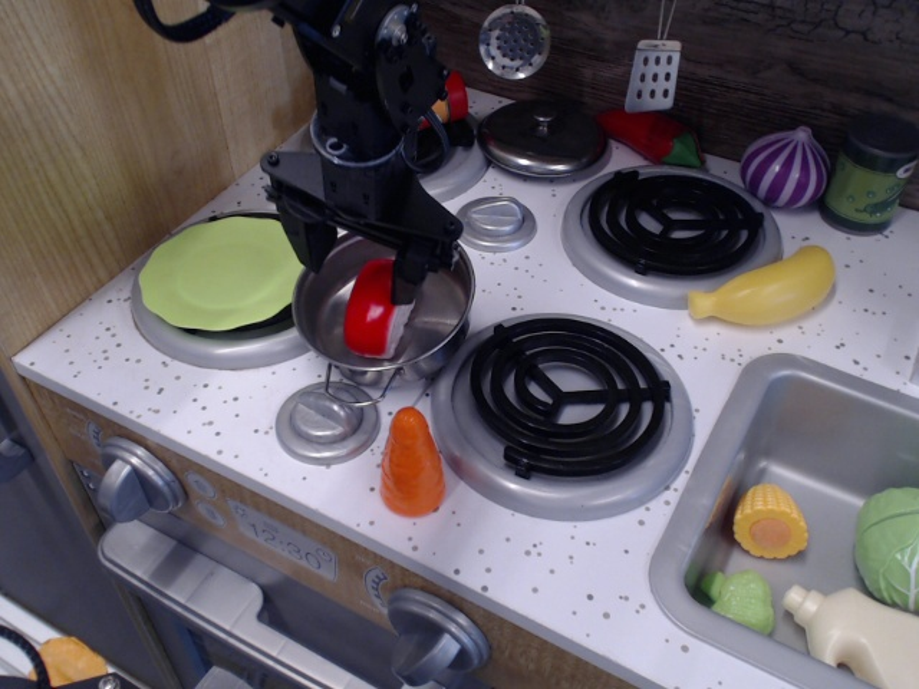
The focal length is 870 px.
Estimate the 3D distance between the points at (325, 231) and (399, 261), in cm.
6.3
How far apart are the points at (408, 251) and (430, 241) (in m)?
0.011
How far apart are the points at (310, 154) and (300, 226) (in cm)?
3.5
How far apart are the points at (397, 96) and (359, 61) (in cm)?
3.0
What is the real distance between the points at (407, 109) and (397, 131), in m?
0.011
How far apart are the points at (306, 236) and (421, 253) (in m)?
0.063
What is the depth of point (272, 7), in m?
0.261
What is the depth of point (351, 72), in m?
0.340
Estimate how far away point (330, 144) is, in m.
0.365
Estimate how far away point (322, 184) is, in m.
0.411
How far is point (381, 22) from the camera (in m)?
0.301
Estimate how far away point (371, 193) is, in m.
0.387
